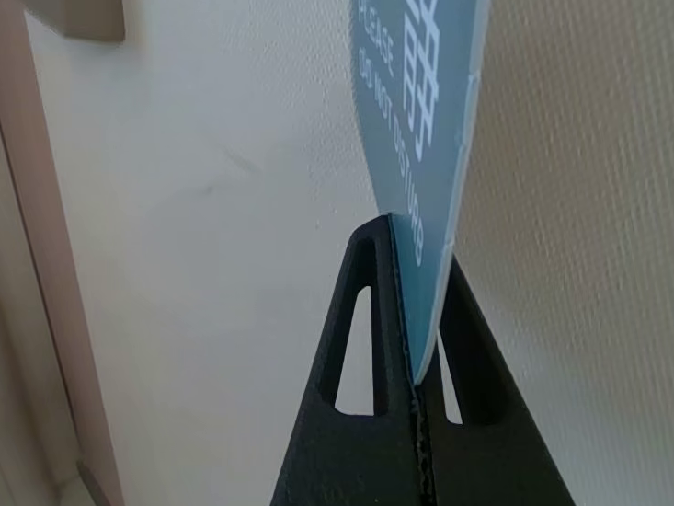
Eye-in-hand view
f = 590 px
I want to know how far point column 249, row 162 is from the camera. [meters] 0.158 meters
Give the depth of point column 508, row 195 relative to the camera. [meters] 0.097 meters
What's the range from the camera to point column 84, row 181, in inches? 11.3 inches
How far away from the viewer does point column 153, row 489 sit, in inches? 15.6 inches
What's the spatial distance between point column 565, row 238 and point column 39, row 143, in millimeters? 505 millimeters
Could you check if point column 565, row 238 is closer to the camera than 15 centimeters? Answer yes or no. yes
